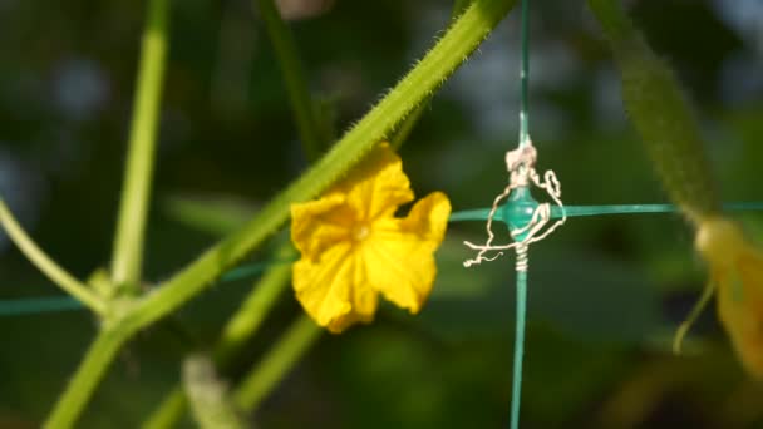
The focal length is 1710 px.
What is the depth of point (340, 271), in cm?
40.1
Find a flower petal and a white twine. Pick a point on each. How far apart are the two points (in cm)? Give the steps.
Flower petal: at (407, 252), depth ≈ 40.0 cm
White twine: at (538, 216), depth ≈ 40.5 cm
Offset in the image plane ≈ 3.2 cm
Depth offset = 40.5 - 40.0 = 0.5 cm
Distance = sqrt(offset in the image plane^2 + depth offset^2) = sqrt(3.2^2 + 0.5^2) = 3.2 cm
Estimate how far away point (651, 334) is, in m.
0.568
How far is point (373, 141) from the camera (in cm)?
39.2
